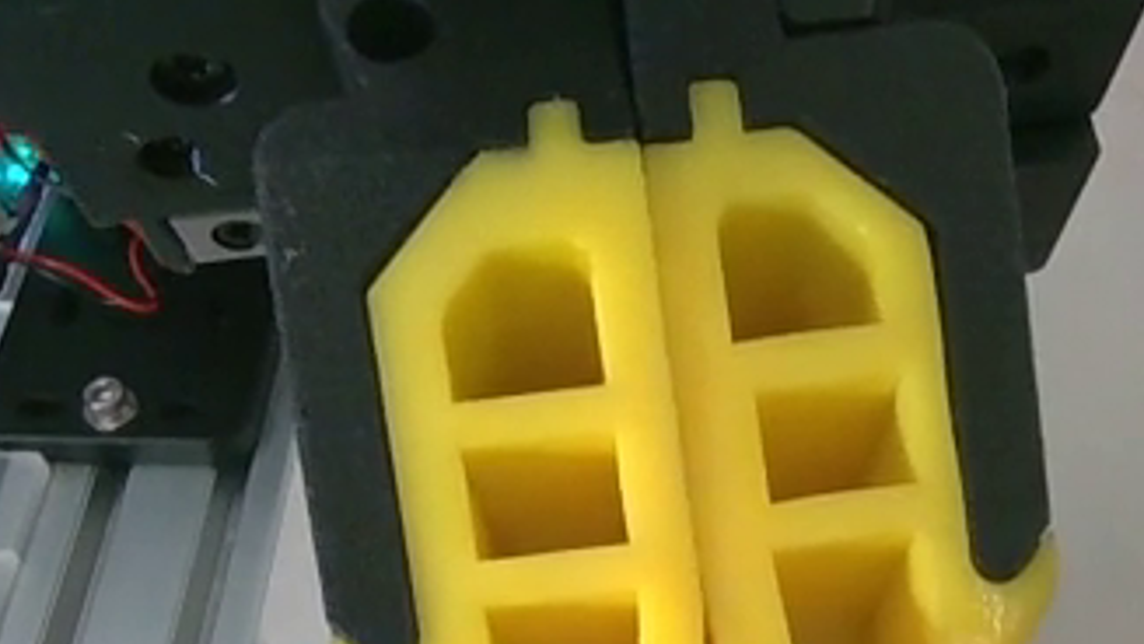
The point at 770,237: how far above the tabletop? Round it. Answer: 21 cm
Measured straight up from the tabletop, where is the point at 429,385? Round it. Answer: 21 cm
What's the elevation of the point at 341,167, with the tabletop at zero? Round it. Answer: 21 cm
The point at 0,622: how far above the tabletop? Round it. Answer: 0 cm
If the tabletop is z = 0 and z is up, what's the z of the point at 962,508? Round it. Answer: 20 cm
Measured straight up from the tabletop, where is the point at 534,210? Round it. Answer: 21 cm
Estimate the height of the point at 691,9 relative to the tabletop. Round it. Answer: 22 cm
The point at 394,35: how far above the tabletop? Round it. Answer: 21 cm
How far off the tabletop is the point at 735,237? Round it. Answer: 21 cm
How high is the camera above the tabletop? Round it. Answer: 28 cm
